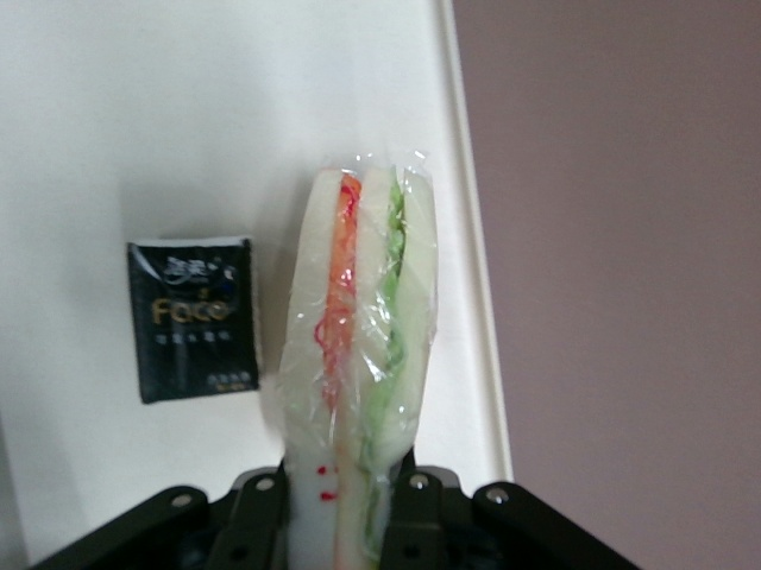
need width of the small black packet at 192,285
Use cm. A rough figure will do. ~5 cm
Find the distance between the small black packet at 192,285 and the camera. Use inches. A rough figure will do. ~8 in
